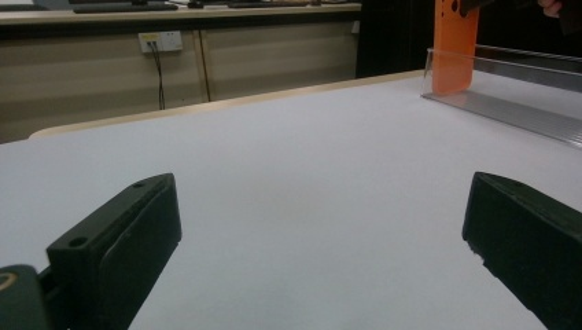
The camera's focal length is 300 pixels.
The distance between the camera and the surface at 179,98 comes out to 145.1 centimeters.
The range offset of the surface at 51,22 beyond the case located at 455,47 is 63.1 centimeters.
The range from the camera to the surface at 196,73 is 144.9 centimeters.
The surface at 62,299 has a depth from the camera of 5.5 centimeters.
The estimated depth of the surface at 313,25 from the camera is 161.6 centimeters.
